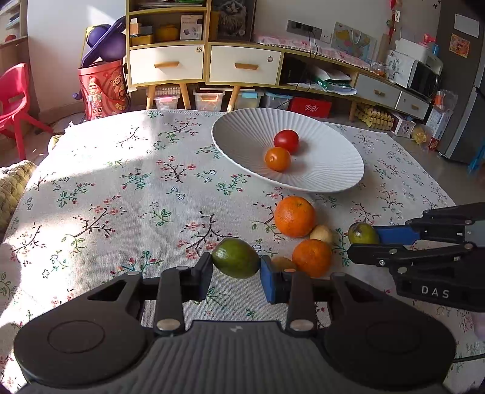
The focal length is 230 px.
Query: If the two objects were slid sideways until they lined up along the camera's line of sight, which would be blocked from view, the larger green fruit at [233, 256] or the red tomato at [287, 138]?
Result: the red tomato
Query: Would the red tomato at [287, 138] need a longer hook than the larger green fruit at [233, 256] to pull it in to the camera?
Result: yes
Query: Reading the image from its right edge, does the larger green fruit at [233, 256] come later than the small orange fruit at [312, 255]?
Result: yes
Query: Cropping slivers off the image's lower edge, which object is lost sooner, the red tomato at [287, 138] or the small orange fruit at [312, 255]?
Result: the small orange fruit
